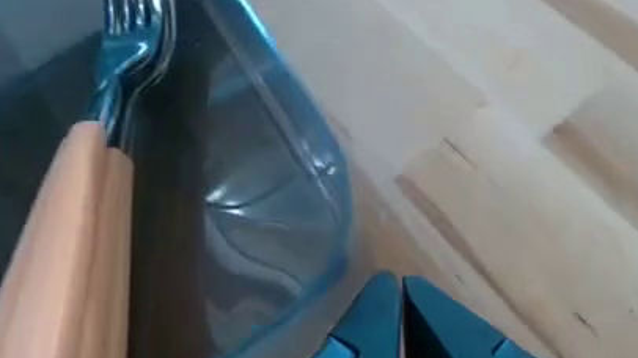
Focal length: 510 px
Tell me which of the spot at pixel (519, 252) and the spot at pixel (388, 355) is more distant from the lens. spot at pixel (519, 252)
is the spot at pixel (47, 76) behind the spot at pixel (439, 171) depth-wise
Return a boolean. True
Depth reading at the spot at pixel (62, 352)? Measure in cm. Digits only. 12.6
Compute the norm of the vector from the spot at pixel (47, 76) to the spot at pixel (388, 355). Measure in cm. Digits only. 22.4
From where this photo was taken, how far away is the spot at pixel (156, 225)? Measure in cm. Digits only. 19.3
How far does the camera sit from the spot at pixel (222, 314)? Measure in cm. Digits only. 17.2
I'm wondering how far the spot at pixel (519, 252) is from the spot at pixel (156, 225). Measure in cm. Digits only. 12.8
